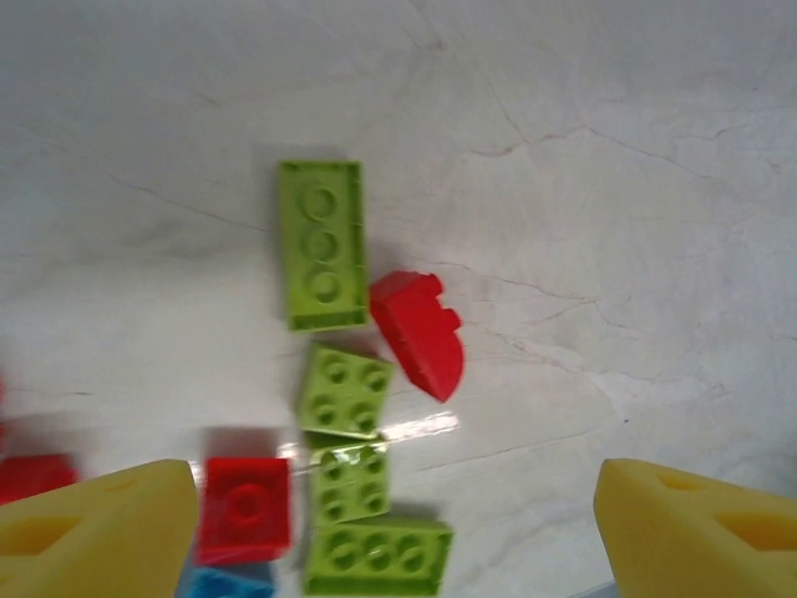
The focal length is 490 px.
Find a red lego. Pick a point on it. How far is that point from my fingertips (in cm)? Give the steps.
Where the fingertips would meet: pixel (395, 485), depth ≈ 9.3 cm
Red lego: pixel (419, 329), depth ≈ 18.1 cm
Forward = object depth - fingertip depth = 18.1 - 9.3 = 8.8 cm
Right of the fingertips ≈ 0.9 cm
Down from the fingertips ≈ -2.5 cm
Straight-line distance = √(forward² + right² + down²) = √(8.8² + 0.9² + (-2.5)²) = 9.2 cm
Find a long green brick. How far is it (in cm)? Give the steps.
Location: (319, 192)
Edge pixels: (319, 162), (327, 329)
Apparent size = √((327 - 319)² + (329 - 162)²) = 167 px
Actual size ≈ 6.3 cm
Depth = focal length · actual size / apparent size = 490 · 6.3 / 167 = 18.5 cm
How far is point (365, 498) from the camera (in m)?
0.190
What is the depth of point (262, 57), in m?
0.182
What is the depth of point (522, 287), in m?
0.233
